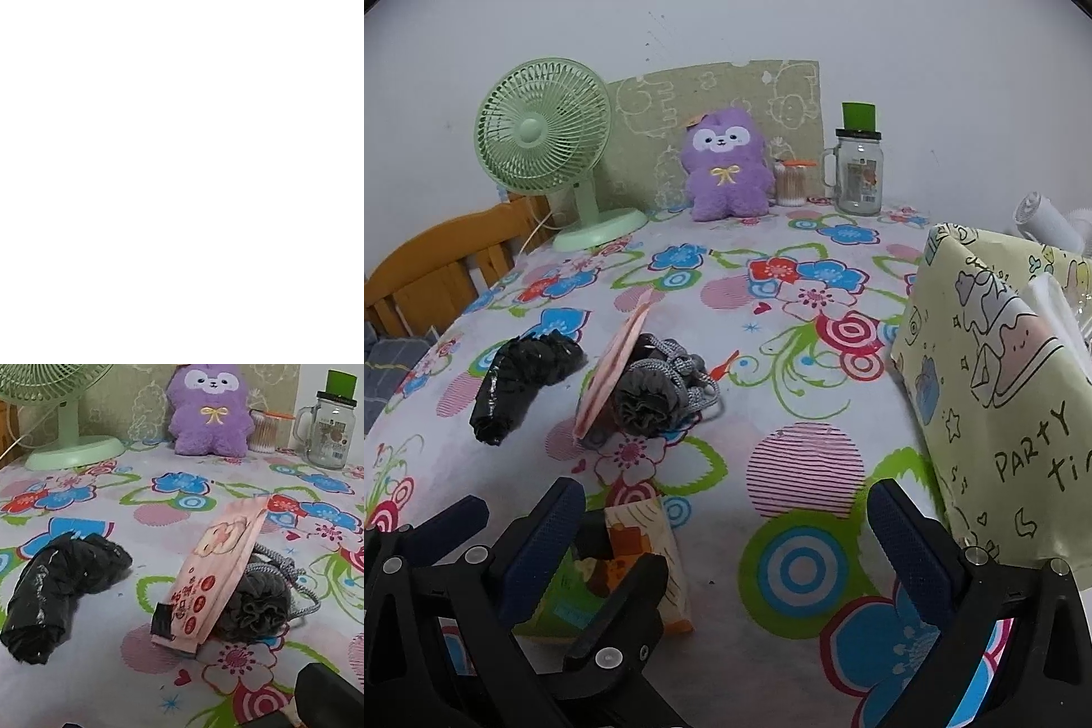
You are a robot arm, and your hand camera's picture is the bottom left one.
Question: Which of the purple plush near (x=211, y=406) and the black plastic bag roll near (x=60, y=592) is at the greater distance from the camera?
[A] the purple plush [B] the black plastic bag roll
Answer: [A]

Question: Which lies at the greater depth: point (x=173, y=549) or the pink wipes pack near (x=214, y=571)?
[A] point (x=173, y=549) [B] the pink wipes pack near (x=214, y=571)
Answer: [A]

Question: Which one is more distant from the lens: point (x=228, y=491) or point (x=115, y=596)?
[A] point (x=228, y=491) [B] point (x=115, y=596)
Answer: [A]

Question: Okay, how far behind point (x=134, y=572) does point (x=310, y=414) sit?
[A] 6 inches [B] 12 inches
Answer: [B]

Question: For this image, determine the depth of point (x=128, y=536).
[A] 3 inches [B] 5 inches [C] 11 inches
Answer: [C]

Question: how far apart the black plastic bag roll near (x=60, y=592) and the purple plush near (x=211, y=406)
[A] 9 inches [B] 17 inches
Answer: [B]

